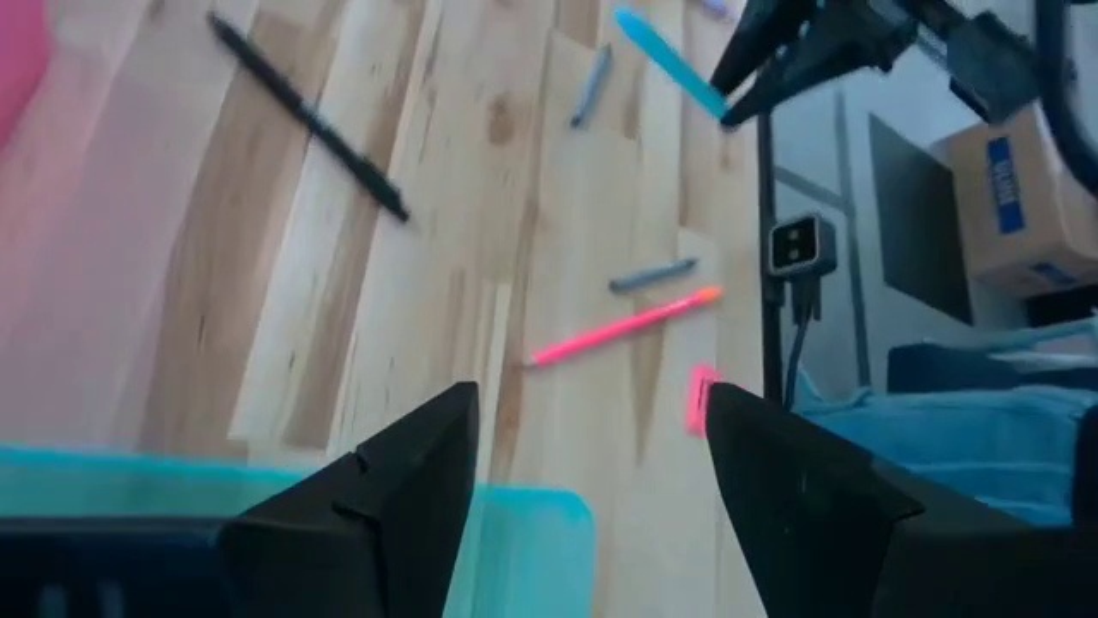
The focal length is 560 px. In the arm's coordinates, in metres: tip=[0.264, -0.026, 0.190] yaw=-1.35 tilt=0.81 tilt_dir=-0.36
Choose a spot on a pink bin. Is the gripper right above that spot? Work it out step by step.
Pink bin: at (28, 50)
Spot straight below the gripper: (370, 456)
Gap right in the picture ≈ -0.162 m
Gap up in the picture ≈ 0.160 m
Picture right, in the arm's axes = (cos(yaw), sin(yaw)) = (cos(-1.35), sin(-1.35)) = (0.219, -0.976)
Picture up, in the arm's axes = (-sin(yaw), cos(yaw)) = (0.976, 0.219)
Move = gap right × picture right + gap up × picture up = -0.162 × (0.219, -0.976) + 0.160 × (0.976, 0.219) = (0.121, 0.193) m
New position = tip + move = (0.264, -0.026) + (0.121, 0.193) = (0.385, 0.167) m
Distance to move = √(0.121² + 0.193²) = 0.228 m
Lined up (within 0.02 m)? 0.228 ≥ 0.02, so no
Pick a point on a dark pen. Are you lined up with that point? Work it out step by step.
Dark pen: at (364, 170)
Spot straight below the gripper: (370, 456)
Gap right in the picture ≈ -0.020 m
Gap up in the picture ≈ 0.154 m
Picture right, in the arm's axes = (cos(yaw), sin(yaw)) = (cos(-1.35), sin(-1.35)) = (0.219, -0.976)
Picture up, in the arm's axes = (-sin(yaw), cos(yaw)) = (0.976, 0.219)
Move = gap right × picture right + gap up × picture up = -0.020 × (0.219, -0.976) + 0.154 × (0.976, 0.219) = (0.146, 0.053) m
New position = tip + move = (0.264, -0.026) + (0.146, 0.053) = (0.410, 0.027) m
Distance to move = √(0.146² + 0.053²) = 0.155 m
Lined up (within 0.02 m)? 0.155 ≥ 0.02, so no
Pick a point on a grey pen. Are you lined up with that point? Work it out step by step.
Grey pen: at (649, 275)
Spot straight below the gripper: (370, 456)
Gap right in the picture ≈ 0.185 m
Gap up in the picture ≈ 0.133 m
Picture right, in the arm's axes = (cos(yaw), sin(yaw)) = (cos(-1.35), sin(-1.35)) = (0.219, -0.976)
Picture up, in the arm's axes = (-sin(yaw), cos(yaw)) = (0.976, 0.219)
Move = gap right × picture right + gap up × picture up = 0.185 × (0.219, -0.976) + 0.133 × (0.976, 0.219) = (0.170, -0.151) m
New position = tip + move = (0.264, -0.026) + (0.170, -0.151) = (0.434, -0.177) m
Distance to move = √(0.170² + (-0.151)²) = 0.227 m
Lined up (within 0.02 m)? 0.227 ≥ 0.02, so no
